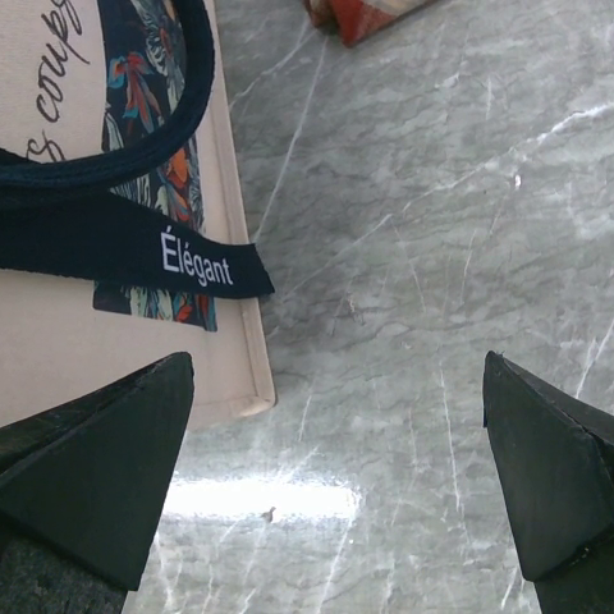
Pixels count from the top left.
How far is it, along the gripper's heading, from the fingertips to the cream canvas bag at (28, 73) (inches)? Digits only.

3.5

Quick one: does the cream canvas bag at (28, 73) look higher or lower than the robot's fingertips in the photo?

higher

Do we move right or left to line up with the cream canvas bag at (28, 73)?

left

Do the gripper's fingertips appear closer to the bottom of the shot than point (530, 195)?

yes

